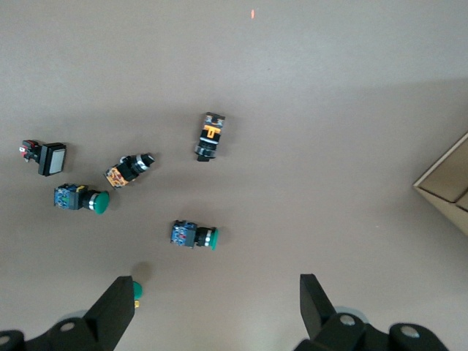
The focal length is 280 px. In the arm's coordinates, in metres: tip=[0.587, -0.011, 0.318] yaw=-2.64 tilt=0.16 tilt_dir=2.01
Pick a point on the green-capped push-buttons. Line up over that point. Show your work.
Green-capped push-buttons: at (194, 235)
Going straight down, the gripper lands at: (229, 159)
Gap right in the image ≈ -0.061 m
Gap up in the image ≈ -0.124 m
Image right, in the arm's axes = (cos(yaw), sin(yaw)) = (cos(-2.64), sin(-2.64)) = (-0.877, -0.481)
Image up, in the arm's axes = (-sin(yaw), cos(yaw)) = (0.481, -0.877)
Move = gap right × image right + gap up × image up = -0.061 × (-0.877, -0.481) + (-0.124) × (0.481, -0.877) = (-0.006, 0.138) m
Target = tip + move = (0.587, -0.011) + (-0.006, 0.138) = (0.581, 0.127) m
Length of the move = √((-0.006)² + 0.138²) = 0.138 m
Already lined up (within 0.02 m)? 0.138 ≥ 0.02, so no
